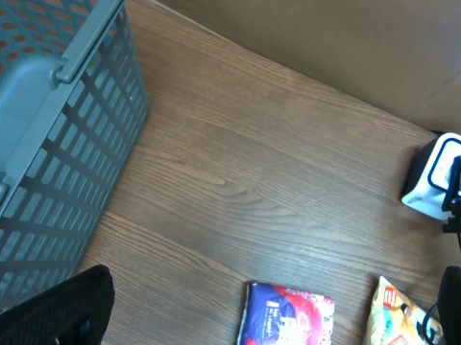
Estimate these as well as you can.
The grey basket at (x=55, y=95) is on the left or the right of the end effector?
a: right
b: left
b
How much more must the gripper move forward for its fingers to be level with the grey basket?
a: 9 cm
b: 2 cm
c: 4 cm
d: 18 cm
d
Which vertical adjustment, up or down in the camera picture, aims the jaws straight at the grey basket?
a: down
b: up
b
